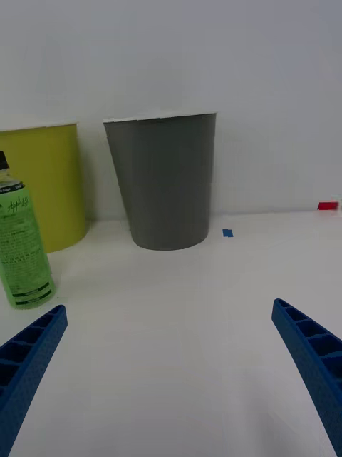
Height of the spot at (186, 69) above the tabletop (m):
0.314
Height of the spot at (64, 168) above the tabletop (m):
0.155
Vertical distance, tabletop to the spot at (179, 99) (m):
0.259
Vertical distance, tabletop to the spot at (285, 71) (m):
0.295
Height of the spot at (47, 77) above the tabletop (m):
0.322
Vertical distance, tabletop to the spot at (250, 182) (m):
0.074
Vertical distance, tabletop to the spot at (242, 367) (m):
0.000
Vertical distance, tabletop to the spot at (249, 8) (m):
0.402
